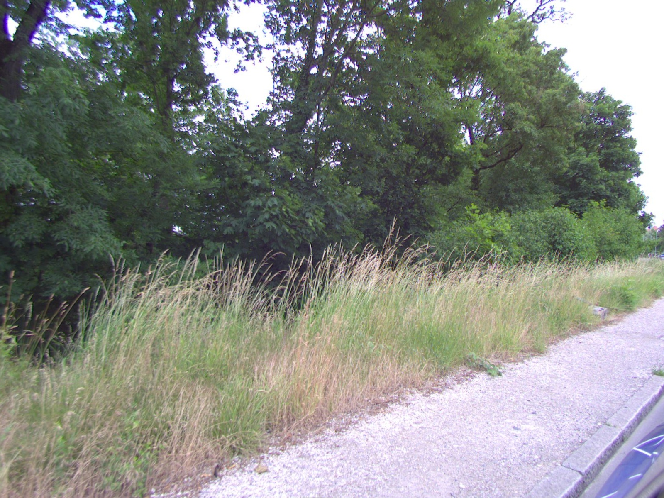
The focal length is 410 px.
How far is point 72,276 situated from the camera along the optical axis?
6.39m

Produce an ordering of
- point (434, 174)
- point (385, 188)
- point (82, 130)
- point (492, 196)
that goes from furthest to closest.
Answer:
point (492, 196) → point (434, 174) → point (385, 188) → point (82, 130)

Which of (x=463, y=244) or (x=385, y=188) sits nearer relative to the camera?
(x=463, y=244)

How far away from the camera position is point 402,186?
11905mm

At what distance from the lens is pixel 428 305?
20.0 feet

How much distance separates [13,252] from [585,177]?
84.1 feet

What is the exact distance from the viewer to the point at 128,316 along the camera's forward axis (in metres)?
9.32

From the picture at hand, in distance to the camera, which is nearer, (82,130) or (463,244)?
(82,130)

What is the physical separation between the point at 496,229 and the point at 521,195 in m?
10.1

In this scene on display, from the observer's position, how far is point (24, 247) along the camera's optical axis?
22.1ft

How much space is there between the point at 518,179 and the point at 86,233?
56.4ft

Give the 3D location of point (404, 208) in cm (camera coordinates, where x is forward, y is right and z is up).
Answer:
(1254, 217, 116)

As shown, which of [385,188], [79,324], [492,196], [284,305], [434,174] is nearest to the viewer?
[79,324]

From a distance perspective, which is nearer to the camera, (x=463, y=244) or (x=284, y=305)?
(x=463, y=244)

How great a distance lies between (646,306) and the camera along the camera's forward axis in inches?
441

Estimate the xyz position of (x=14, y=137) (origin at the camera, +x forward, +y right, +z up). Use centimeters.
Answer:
(490, -391, 132)

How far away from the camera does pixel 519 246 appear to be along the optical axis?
35.5ft

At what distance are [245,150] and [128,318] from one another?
4.14 m

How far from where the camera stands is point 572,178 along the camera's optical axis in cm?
2563

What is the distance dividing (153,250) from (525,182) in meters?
15.9

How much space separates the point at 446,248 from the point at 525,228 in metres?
3.84

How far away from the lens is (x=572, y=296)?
751 cm

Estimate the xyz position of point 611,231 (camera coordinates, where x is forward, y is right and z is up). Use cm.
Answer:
(1713, 1127, 67)
